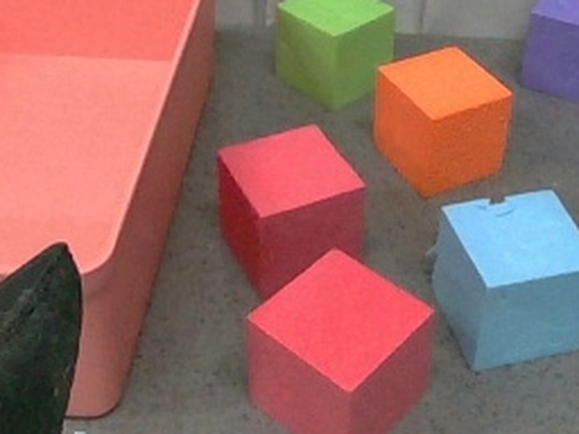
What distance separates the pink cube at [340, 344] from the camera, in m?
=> That's 0.380 m.
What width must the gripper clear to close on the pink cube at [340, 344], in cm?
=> Around 8.2 cm, I'd say.
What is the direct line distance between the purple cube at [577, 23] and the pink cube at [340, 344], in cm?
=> 33.2 cm
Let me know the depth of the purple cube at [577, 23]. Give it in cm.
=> Maybe 62.6 cm.
